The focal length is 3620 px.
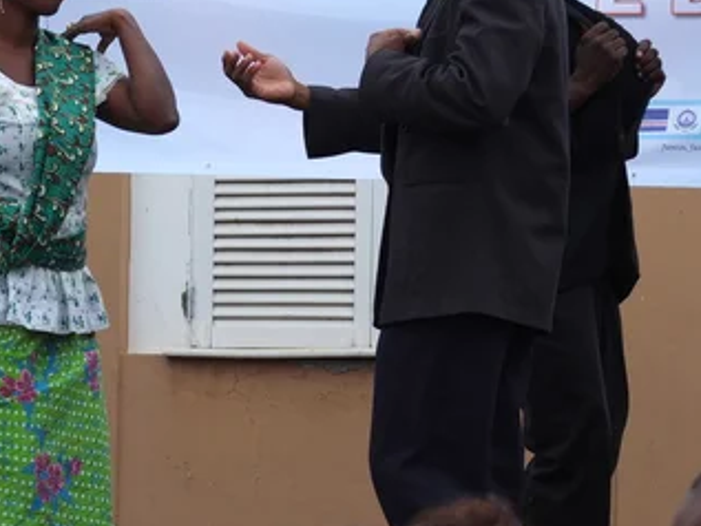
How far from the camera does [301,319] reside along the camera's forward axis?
11.2m

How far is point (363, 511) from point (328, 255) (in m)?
0.85

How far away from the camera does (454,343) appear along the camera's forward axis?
6.96 metres

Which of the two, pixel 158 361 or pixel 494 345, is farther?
pixel 158 361

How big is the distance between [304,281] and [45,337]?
3359mm

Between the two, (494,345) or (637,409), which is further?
(637,409)

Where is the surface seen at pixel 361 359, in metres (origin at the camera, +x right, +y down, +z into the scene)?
(0.03, 0.29, 11.02)

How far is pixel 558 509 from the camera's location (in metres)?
7.87

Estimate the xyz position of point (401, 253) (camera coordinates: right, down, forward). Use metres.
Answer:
(0.10, -0.02, 7.03)

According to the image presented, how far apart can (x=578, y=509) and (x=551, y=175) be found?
1.03 metres

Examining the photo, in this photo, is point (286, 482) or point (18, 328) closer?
point (18, 328)

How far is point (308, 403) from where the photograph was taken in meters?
11.0

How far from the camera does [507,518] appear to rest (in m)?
3.45

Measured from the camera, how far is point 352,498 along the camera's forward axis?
430 inches

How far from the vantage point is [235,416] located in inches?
434

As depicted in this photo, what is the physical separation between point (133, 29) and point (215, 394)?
2980 mm

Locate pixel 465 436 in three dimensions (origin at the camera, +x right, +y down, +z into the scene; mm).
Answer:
(220, 332, 6923)

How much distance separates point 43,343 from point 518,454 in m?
1.27

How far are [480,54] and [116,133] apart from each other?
2.46 metres

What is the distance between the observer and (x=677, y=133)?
29.0 ft

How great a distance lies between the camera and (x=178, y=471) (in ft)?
36.3
